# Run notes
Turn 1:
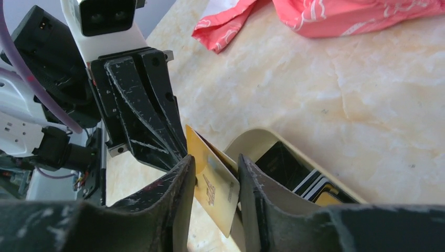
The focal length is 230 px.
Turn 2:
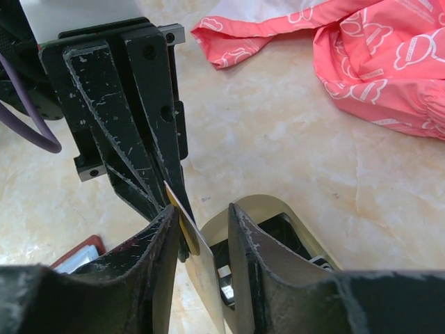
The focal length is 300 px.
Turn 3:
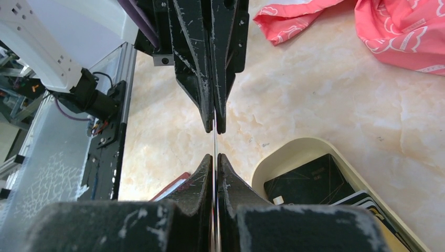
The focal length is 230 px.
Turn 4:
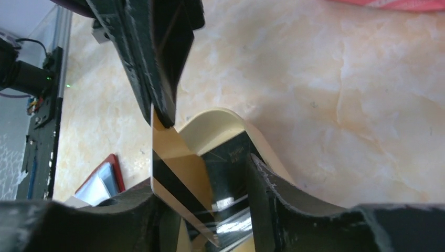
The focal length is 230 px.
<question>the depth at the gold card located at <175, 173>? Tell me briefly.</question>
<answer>Looks like 11.2 cm.</answer>
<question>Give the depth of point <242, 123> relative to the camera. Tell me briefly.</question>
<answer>About 17.5 cm.</answer>
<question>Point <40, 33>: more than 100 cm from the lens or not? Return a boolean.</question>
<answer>false</answer>
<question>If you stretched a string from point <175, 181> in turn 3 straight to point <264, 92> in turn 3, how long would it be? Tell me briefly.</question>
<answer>Estimated: 20.2 cm.</answer>
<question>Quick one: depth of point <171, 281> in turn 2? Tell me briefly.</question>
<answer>Roughly 11.9 cm from the viewpoint.</answer>
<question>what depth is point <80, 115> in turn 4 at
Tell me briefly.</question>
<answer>About 40.6 cm from the camera.</answer>
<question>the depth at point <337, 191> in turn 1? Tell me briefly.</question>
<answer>Roughly 18.0 cm.</answer>
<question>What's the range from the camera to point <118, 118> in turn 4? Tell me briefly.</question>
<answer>The depth is 33.7 cm.</answer>
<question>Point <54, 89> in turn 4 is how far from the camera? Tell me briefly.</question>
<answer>The camera is 48.4 cm from point <54, 89> in turn 4.</answer>
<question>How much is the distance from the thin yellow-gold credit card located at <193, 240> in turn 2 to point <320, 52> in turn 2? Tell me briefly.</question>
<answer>Best guess: 27.8 cm.</answer>
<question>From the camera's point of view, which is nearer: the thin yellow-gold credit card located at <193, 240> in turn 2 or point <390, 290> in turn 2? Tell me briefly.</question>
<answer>Point <390, 290> in turn 2, by the look of it.</answer>
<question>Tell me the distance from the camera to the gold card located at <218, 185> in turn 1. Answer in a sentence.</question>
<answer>The camera is 16.2 cm from the gold card located at <218, 185> in turn 1.</answer>
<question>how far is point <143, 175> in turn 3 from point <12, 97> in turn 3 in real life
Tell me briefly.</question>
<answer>Around 405.4 cm, point to point.</answer>
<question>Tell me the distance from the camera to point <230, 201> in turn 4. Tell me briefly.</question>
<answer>The camera is 18.8 cm from point <230, 201> in turn 4.</answer>
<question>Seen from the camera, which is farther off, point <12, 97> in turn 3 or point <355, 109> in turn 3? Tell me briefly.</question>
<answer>Looks like point <12, 97> in turn 3.</answer>
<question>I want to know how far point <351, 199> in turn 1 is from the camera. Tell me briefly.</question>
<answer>Maybe 16.8 cm.</answer>
